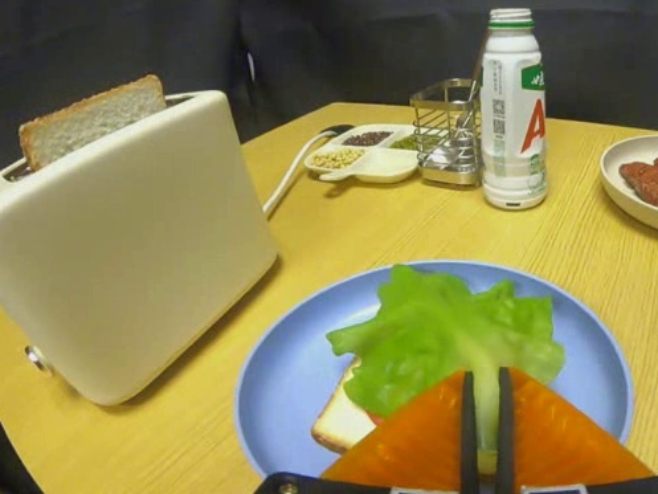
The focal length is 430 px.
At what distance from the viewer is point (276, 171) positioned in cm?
56.1

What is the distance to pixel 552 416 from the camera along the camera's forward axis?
10.2 cm

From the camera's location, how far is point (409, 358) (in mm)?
172

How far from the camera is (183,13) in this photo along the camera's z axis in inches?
30.80

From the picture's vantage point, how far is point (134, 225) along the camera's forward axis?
244mm

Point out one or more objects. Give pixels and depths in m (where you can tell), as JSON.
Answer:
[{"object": "white divided dish", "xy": [363, 158], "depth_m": 0.503}, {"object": "blue plate", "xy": [286, 372], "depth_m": 0.244}, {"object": "white bottle", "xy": [514, 114], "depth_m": 0.319}, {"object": "small wire basket", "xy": [448, 131]}, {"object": "cream toaster", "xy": [121, 247], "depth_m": 0.240}, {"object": "leafy greens", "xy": [438, 335], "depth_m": 0.170}]

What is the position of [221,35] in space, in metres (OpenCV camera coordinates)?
(-0.299, -0.537, 0.870)

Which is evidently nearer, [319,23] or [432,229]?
[432,229]

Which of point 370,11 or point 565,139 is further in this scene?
point 370,11

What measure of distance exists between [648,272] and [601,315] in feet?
0.227

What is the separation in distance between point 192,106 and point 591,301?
30.9 centimetres

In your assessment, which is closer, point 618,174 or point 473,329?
point 473,329

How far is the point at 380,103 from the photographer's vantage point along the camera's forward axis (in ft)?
2.616

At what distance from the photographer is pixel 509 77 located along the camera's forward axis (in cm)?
30.1

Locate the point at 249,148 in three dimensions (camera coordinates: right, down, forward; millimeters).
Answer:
(-137, -174, 676)

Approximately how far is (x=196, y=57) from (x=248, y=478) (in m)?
0.940

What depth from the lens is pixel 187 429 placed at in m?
0.234

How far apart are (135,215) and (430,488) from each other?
0.229 meters
